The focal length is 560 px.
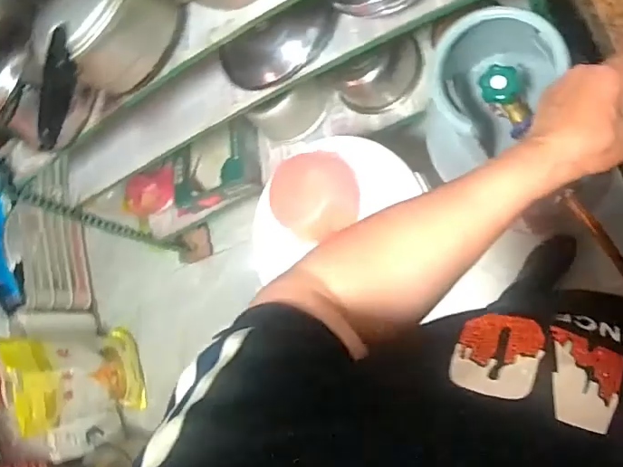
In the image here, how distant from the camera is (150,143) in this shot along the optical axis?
1.307 meters

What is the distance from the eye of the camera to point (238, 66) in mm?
1151

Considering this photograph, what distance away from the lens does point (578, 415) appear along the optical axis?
22.9 centimetres

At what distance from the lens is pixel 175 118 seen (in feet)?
4.176

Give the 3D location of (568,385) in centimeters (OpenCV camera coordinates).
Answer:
(11.9, 7.7, 24.5)

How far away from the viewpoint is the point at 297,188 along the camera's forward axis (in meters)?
1.068

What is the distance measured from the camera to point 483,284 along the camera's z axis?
1297 millimetres

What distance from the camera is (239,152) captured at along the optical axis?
1.375m

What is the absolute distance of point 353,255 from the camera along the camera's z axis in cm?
36.0

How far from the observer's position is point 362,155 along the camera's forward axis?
117.6 centimetres
